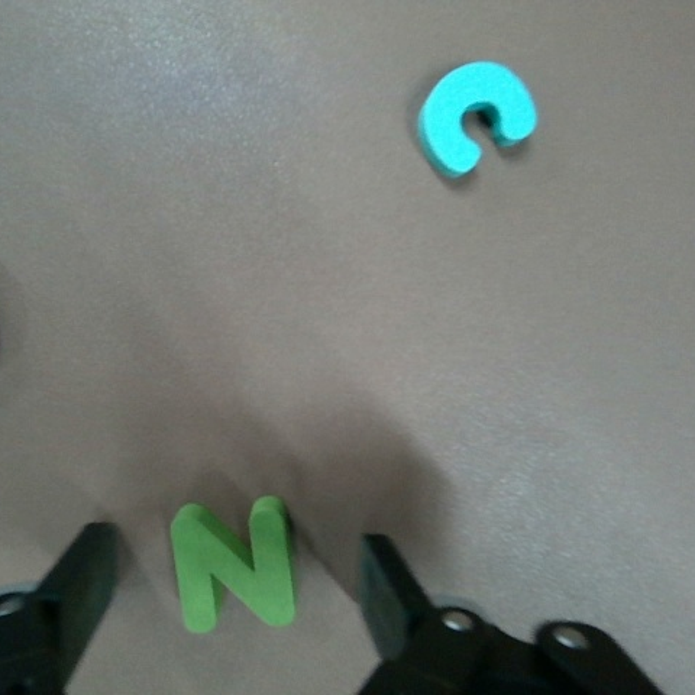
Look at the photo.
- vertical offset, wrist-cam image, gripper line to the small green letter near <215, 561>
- Jog 0.012 meters up.
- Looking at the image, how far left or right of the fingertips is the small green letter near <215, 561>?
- It's 0.004 meters to the left.
